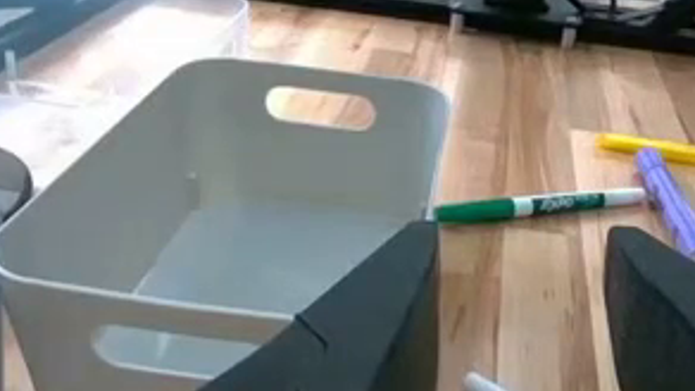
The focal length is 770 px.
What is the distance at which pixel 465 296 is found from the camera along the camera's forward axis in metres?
0.378

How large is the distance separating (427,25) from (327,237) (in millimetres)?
383

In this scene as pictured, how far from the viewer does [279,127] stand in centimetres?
41.6

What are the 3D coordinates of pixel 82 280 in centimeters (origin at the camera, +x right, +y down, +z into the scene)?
(-10.0, 3.2, 32.0)

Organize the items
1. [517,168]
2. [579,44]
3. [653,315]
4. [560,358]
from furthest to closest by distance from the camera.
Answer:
[579,44]
[517,168]
[560,358]
[653,315]

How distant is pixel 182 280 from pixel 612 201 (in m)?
0.247

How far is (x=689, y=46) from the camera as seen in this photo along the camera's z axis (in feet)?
2.279

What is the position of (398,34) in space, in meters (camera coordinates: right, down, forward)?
(0.048, -0.148, 0.701)

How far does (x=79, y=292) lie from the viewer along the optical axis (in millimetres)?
242

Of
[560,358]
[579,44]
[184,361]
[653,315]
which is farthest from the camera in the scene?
[579,44]

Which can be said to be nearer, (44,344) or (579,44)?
(44,344)

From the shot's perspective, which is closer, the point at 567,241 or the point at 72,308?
the point at 72,308

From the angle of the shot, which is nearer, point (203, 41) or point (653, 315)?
point (653, 315)

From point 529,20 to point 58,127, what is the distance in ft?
1.364

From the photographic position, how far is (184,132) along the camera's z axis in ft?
1.307

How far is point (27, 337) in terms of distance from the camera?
258 mm

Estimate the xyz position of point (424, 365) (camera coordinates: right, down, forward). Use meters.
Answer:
(0.009, 0.019, 0.087)

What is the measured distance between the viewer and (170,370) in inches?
10.98

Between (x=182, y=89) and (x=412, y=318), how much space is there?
0.328 meters

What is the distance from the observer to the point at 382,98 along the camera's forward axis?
1.295ft

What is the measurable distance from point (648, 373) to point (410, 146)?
1.047ft

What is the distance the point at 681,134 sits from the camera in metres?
0.543

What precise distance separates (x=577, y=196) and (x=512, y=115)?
0.437ft
